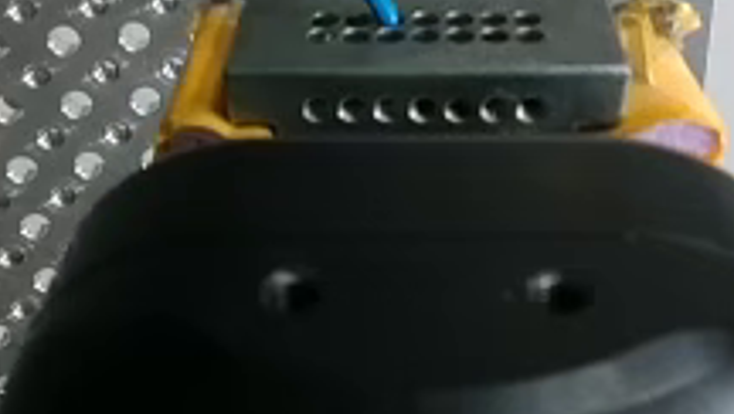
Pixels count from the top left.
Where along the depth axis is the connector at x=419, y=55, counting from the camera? Approximately 0.122 m.
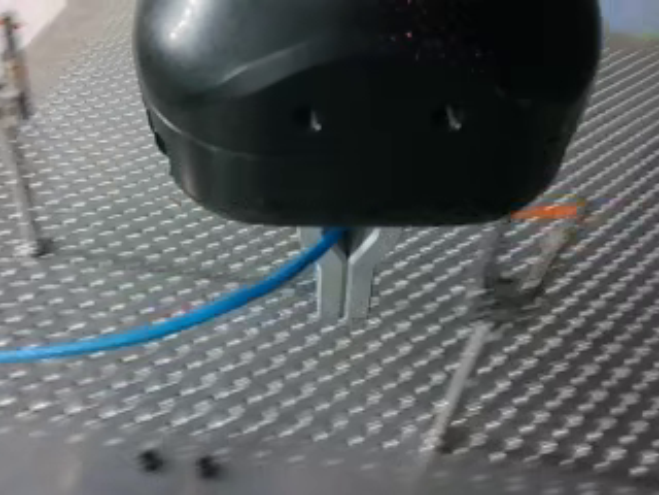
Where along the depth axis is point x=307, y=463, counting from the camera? Approximately 0.339 m.
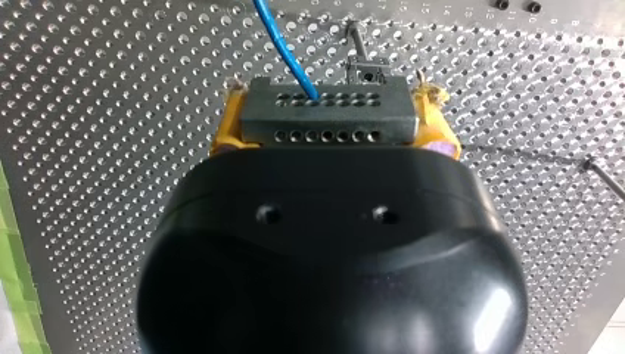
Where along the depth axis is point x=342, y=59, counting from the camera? Approximately 0.430 m.
